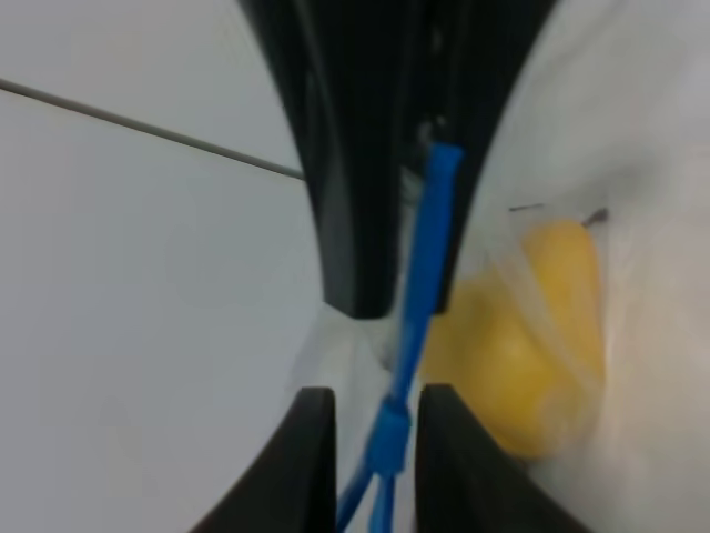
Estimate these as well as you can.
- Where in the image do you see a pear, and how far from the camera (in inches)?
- (521, 356), 10.6 inches
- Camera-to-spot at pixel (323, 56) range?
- 3.8 inches
